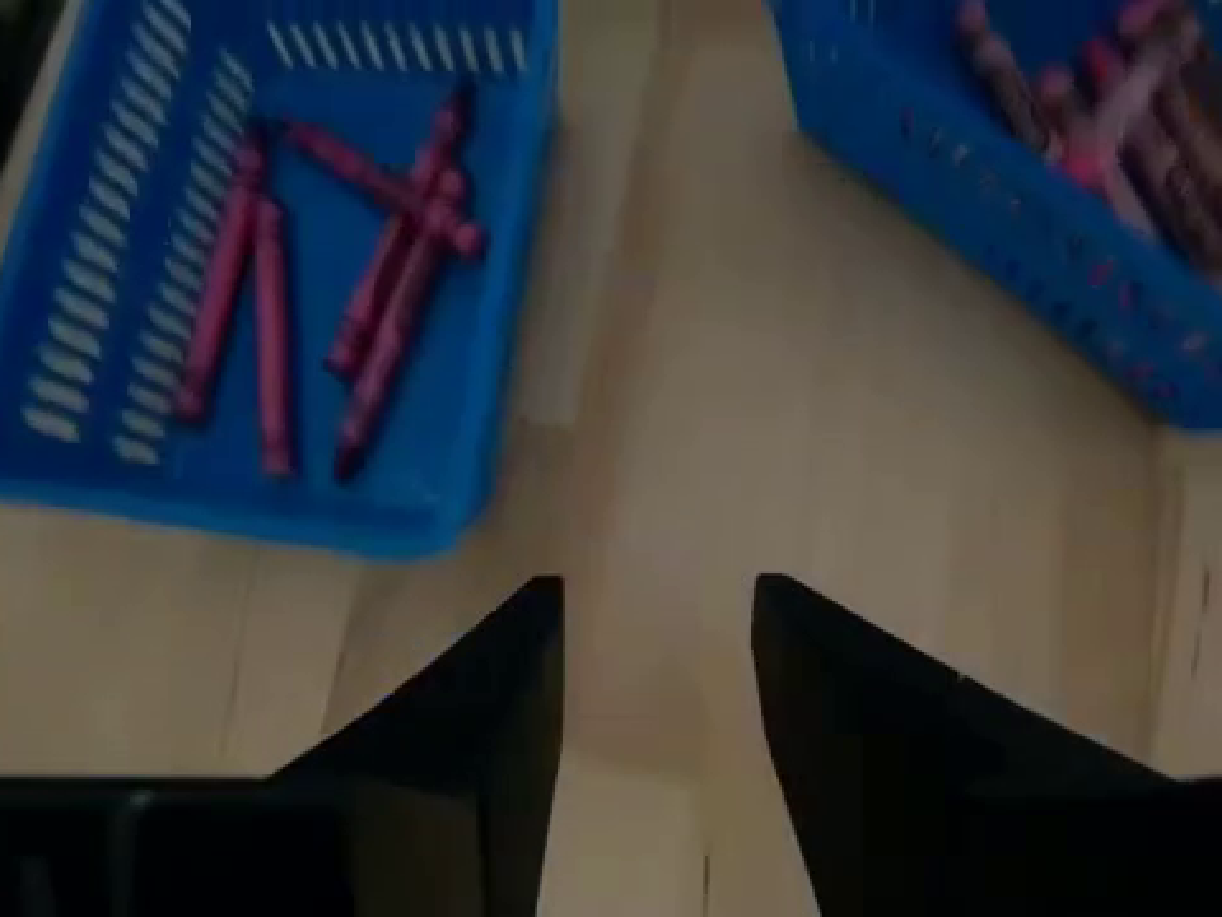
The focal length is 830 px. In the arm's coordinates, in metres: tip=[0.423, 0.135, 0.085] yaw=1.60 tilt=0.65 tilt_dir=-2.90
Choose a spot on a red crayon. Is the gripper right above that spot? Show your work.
Red crayon: pixel (360, 319)
Where the gripper would land: (690, 645)
Offset right in the picture ≈ -0.082 m
Offset up in the picture ≈ 0.081 m
Picture right, in the arm's axes = (cos(yaw), sin(yaw)) = (cos(1.60), sin(1.60)) = (-0.029, 1.000)
Picture up, in the arm's axes = (-sin(yaw), cos(yaw)) = (-1.000, -0.029)
Move = offset right × picture right + offset up × picture up = -0.082 × (-0.029, 1.000) + 0.081 × (-1.000, -0.029) = (-0.079, -0.084) m
Target = tip + move = (0.423, 0.135) + (-0.079, -0.084) = (0.344, 0.051) m
Distance to move = √((-0.079)² + (-0.084)²) = 0.115 m
Lined up (within 0.02 m)? 0.115 ≥ 0.02, so no
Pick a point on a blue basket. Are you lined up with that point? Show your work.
Blue basket: pixel (184, 67)
Where the gripper would land: (690, 645)
Offset right in the picture ≈ -0.127 m
Offset up in the picture ≈ 0.147 m
Picture right, in the arm's axes = (cos(yaw), sin(yaw)) = (cos(1.60), sin(1.60)) = (-0.029, 1.000)
Picture up, in the arm's axes = (-sin(yaw), cos(yaw)) = (-1.000, -0.029)
Move = offset right × picture right + offset up × picture up = -0.127 × (-0.029, 1.000) + 0.147 × (-1.000, -0.029) = (-0.143, -0.131) m
Target = tip + move = (0.423, 0.135) + (-0.143, -0.131) = (0.280, 0.004) m
Distance to move = √((-0.143)² + (-0.131)²) = 0.194 m
Lined up (within 0.02 m)? 0.194 ≥ 0.02, so no
